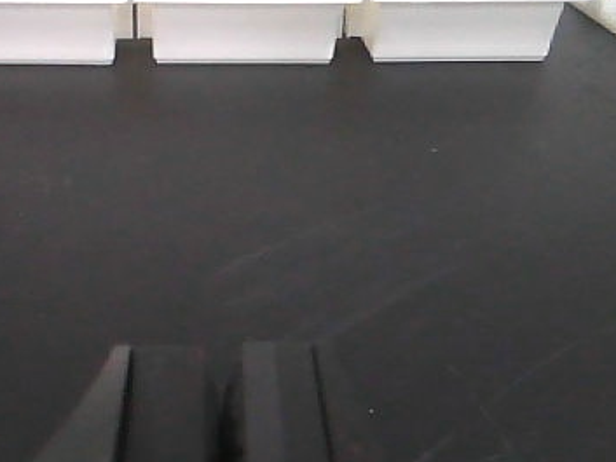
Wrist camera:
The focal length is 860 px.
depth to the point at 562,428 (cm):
33.6
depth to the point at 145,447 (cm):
9.0
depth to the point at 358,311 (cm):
38.5
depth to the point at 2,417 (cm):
31.2
